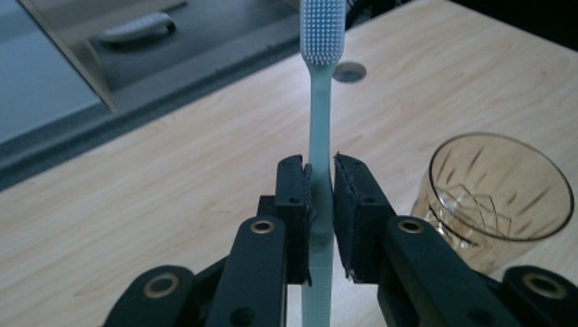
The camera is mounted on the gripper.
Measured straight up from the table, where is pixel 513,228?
1.7 inches
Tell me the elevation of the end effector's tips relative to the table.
6.6 inches
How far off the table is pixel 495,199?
1.8 inches
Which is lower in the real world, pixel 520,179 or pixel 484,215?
pixel 484,215
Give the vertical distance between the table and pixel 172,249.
0.0 inches
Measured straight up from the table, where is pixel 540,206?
3.0 inches
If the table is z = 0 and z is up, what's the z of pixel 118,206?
0.0 inches
